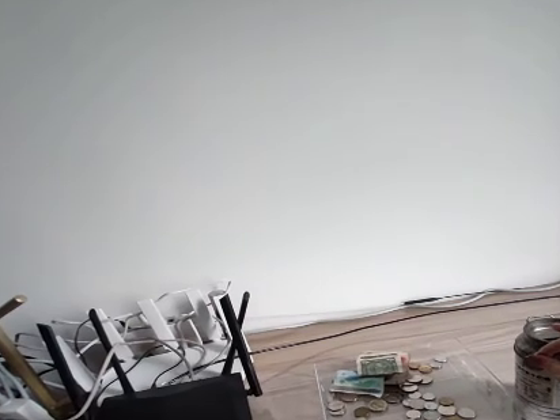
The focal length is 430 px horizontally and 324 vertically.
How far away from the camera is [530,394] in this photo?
423 mm

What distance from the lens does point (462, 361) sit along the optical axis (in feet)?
1.958

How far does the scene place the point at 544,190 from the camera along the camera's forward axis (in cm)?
115.3

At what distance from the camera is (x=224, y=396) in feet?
1.885

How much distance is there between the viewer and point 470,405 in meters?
0.486

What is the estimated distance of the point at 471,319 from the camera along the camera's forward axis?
30.48 inches
